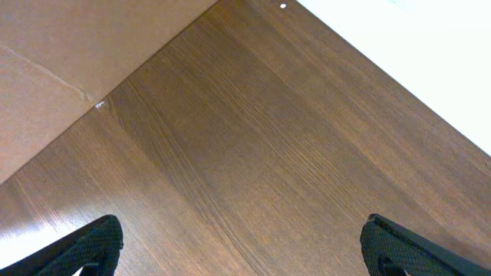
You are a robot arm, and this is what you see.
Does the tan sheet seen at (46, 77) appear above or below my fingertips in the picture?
above
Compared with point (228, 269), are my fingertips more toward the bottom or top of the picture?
top
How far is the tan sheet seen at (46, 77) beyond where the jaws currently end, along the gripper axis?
~315 mm
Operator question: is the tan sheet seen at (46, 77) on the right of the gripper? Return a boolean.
false
